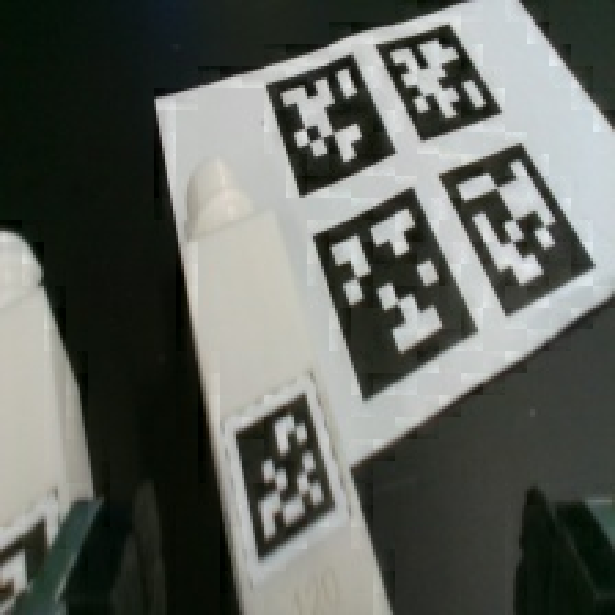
Input: Find the distance between the spot at <580, 421> and the camera. I need it in inches. Leave out the unit.
Output: 6.0
Input: Find the distance between the spot at <234, 105> and the camera. I need it in inches. Leave out the unit.
Output: 8.2
Input: Find the distance between the spot at <289, 306> and the camera. I need it in inches. Leave out the unit.
Output: 5.1
Input: Find the distance between the spot at <440, 341> and the camera. I need it in inches. Leave out the unit.
Output: 6.4
Input: Find the distance between the spot at <289, 542> and the camera. I need it in inches. Leave out the unit.
Output: 4.0
Input: Find the distance between the spot at <157, 457> and the camera. I need it in inches. Leave out the unit.
Output: 5.5
Input: What's the range from the camera to the spot at <289, 498> (inches)? Leave out the unit.
Output: 4.2
Input: What's the spatial distance between the spot at <289, 542> and the spot at <157, 457> (inches)? Leave out the unit.
Output: 2.3
